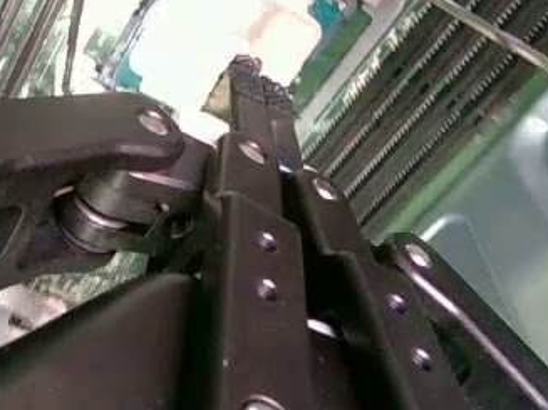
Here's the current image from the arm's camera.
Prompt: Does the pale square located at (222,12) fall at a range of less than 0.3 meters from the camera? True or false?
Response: true

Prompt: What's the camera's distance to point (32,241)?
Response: roughly 0.102 meters

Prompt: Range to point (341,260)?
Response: roughly 0.104 meters

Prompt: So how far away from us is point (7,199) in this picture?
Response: roughly 0.087 meters

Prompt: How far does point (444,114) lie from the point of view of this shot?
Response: roughly 0.206 meters

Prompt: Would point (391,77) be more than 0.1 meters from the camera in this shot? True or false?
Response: true

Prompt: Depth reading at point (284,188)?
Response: roughly 0.127 meters

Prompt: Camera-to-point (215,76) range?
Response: roughly 0.186 meters

